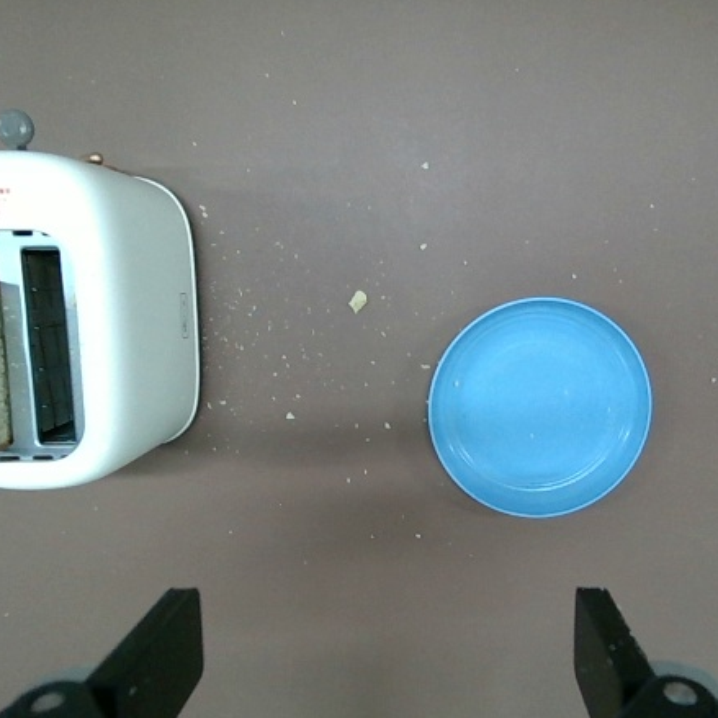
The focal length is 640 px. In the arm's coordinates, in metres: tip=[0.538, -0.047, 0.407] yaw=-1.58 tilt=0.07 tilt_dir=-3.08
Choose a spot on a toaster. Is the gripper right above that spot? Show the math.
Toaster: pixel (131, 288)
Where the gripper would land: (416, 358)
Gap right in the picture ≈ -0.191 m
Gap up in the picture ≈ 0.073 m
Picture right, in the arm's axes = (cos(yaw), sin(yaw)) = (cos(-1.58), sin(-1.58)) = (-0.009, -1.000)
Picture up, in the arm's axes = (-sin(yaw), cos(yaw)) = (1.000, -0.009)
Move = gap right * picture right + gap up * picture up = -0.191 * (-0.009, -1.000) + 0.073 * (1.000, -0.009) = (0.075, 0.190) m
Goal = tip + move = (0.538, -0.047) + (0.075, 0.190) = (0.613, 0.143) m
Distance to move = sqrt(0.075^2 + 0.190^2) = 0.204 m
Lined up (within 0.02 m)? 0.204 >= 0.02, so no
